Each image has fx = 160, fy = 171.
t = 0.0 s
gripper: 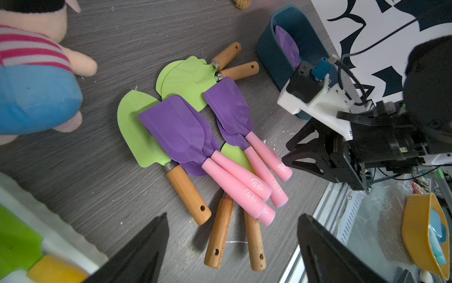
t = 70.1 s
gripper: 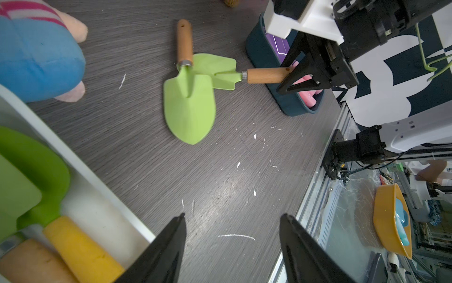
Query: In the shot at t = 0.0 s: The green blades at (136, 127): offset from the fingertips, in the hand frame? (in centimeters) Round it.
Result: left: 12, up: 1, forward: 12
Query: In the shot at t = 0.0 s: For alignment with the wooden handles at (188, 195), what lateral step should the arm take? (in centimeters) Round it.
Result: left: 5
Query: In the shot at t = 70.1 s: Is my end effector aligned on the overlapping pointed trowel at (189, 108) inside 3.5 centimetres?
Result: No
